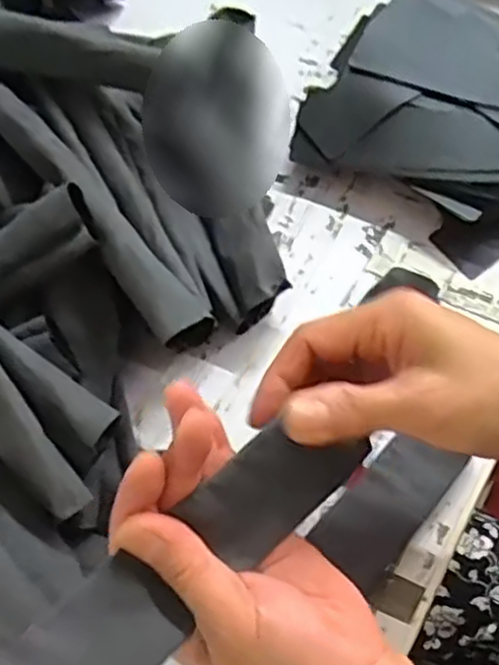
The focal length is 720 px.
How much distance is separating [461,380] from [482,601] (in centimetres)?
28.4

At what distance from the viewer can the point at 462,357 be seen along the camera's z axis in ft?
0.963

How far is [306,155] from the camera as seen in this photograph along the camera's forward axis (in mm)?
523

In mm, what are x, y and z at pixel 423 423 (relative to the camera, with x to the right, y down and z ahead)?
(72, 38, 289)

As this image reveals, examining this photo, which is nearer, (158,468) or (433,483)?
(158,468)

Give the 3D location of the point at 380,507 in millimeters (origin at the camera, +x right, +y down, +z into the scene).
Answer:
(73, 98, 387)

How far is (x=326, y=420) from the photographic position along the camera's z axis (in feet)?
0.938

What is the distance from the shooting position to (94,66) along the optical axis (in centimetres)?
45.7

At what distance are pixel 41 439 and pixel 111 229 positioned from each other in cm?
11.6

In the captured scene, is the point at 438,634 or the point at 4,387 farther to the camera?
the point at 438,634

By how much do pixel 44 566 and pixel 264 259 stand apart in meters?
0.216

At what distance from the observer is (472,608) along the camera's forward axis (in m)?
0.490

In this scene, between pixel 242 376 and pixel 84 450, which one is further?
pixel 242 376

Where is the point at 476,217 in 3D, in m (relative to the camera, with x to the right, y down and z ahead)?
(0.147, -0.072, 0.463)

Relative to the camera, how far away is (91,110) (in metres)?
0.464

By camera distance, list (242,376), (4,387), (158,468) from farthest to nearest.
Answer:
(242,376)
(4,387)
(158,468)

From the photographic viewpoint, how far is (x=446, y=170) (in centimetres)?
47.1

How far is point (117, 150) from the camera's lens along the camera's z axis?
45.9 cm

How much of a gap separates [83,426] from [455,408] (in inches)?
7.74

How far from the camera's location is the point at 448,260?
1.552 ft

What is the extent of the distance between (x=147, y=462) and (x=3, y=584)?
12.8 centimetres

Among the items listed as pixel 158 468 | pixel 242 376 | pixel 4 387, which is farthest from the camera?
pixel 242 376

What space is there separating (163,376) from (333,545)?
0.156m
